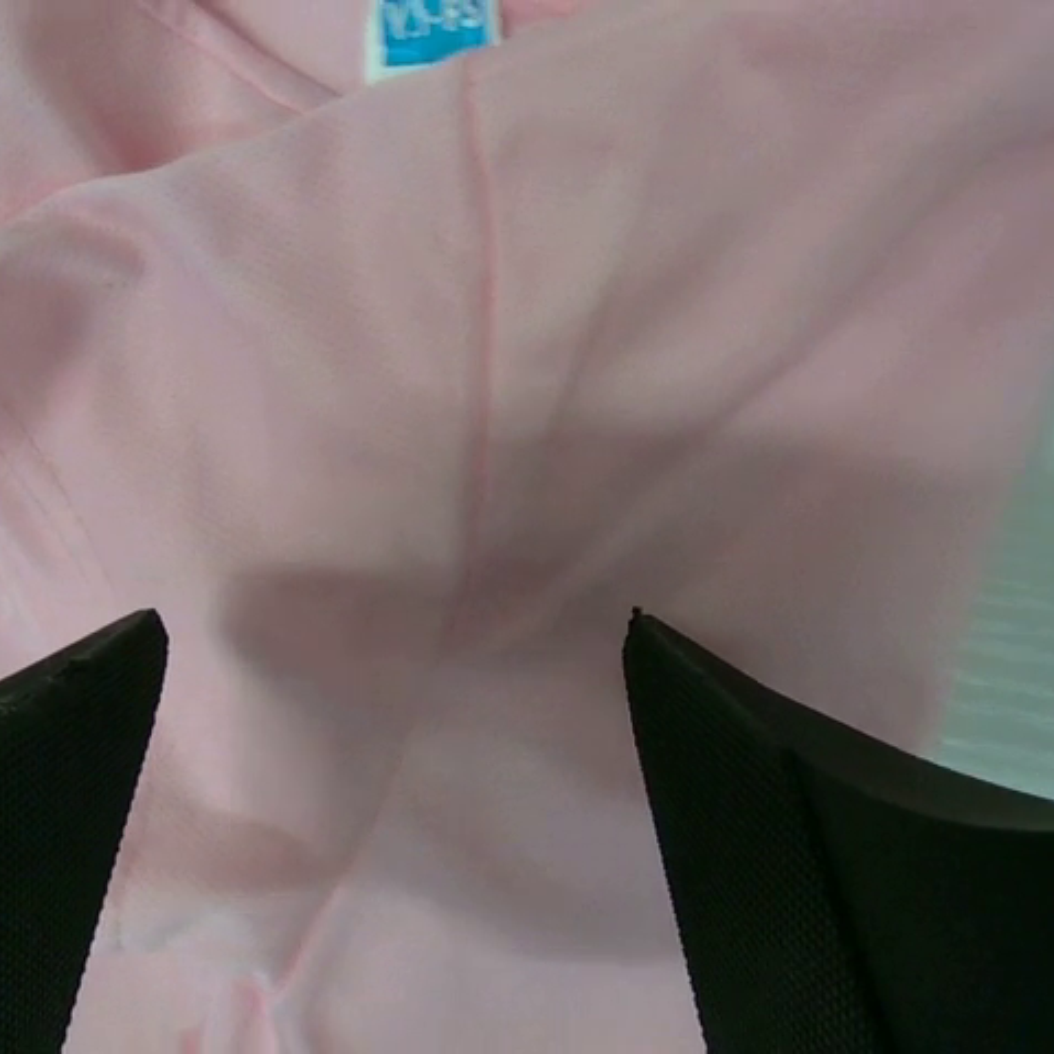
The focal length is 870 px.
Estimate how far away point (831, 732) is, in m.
0.093
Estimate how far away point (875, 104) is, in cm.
12.5
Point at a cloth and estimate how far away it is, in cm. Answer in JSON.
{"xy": [666, 306], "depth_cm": 13.7}
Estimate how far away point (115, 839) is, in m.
0.128
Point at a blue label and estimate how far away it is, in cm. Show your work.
Position in the image: (422, 45)
Edge pixels: (383, 35), (495, 35)
Size in the image = 495 - 383 = 112 px
Real size ~ 1.9 cm
Distance = focal length * real size / size in the image = 870 * 1.9 / 112 = 14.8 cm
